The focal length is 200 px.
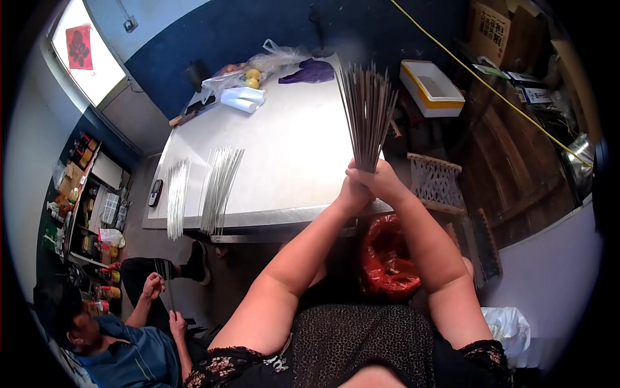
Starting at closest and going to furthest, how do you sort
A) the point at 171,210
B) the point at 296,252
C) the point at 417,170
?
1. the point at 296,252
2. the point at 171,210
3. the point at 417,170

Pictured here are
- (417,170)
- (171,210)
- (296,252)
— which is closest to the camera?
(296,252)

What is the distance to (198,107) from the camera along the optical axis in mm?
808

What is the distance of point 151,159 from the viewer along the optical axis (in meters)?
1.48

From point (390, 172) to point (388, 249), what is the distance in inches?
24.34

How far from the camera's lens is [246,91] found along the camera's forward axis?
67.6 cm

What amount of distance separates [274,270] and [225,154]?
444mm

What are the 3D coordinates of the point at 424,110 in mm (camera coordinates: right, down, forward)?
(542, -354, 750)

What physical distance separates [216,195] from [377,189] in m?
0.44

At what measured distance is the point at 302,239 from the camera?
0.36 m

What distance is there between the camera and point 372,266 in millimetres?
599

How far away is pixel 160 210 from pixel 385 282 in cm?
82.7

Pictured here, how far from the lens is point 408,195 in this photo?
333mm

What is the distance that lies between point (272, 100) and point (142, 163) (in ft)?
6.23

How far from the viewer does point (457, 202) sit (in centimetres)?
64.4

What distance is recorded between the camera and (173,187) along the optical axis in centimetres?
60.1

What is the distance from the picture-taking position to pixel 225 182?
558 millimetres

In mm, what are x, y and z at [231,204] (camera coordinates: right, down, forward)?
(-211, 46, 525)

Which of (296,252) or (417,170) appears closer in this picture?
(296,252)

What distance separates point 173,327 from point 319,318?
58.8 cm

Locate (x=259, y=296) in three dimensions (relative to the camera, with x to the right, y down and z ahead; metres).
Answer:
(-0.074, 0.168, 0.268)
